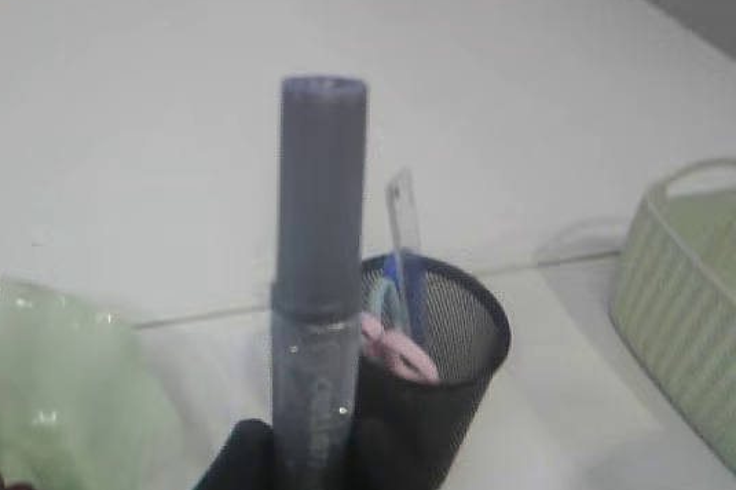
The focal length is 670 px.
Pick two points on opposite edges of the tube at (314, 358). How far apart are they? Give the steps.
True size ≈ 1.4 cm
Edges: (272, 358), (358, 360)
Size in the image = √((358 - 272)² + (360 - 358)²) = 86 px
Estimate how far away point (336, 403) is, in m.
0.105
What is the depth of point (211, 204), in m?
0.512
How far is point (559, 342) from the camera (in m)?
0.443
